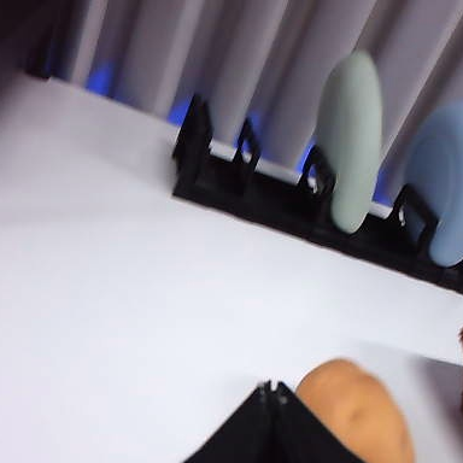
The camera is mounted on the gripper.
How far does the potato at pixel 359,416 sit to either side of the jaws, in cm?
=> right by 5.1
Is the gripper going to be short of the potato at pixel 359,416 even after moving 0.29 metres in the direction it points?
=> no
